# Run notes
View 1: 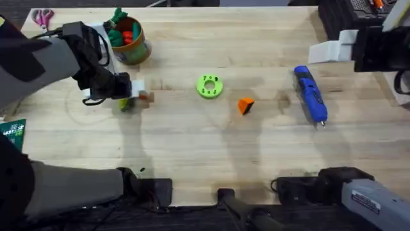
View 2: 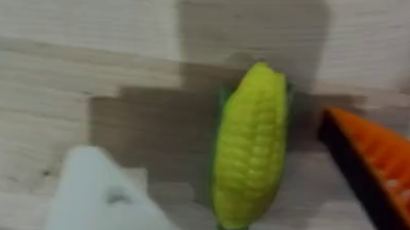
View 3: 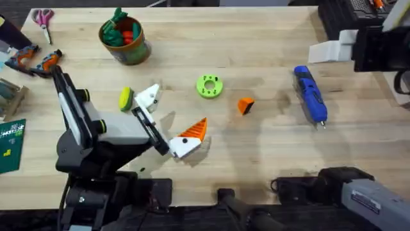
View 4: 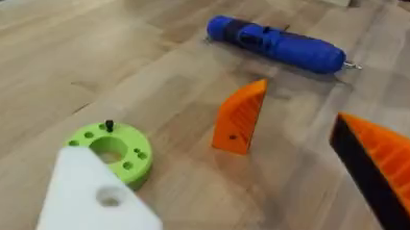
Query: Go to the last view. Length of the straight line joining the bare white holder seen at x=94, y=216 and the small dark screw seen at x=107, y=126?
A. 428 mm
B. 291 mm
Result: B
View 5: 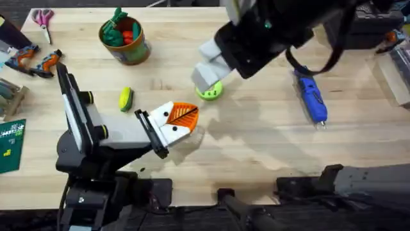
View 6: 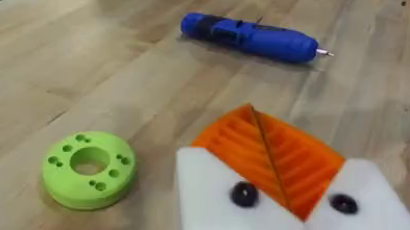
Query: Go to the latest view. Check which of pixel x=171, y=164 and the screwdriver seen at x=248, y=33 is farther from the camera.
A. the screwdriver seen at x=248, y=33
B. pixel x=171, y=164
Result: A
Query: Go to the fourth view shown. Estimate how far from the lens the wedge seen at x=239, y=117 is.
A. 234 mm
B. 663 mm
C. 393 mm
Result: C
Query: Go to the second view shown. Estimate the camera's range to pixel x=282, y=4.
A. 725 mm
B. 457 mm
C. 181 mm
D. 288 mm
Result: C
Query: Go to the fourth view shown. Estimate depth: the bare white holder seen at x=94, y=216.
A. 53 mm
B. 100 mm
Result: B
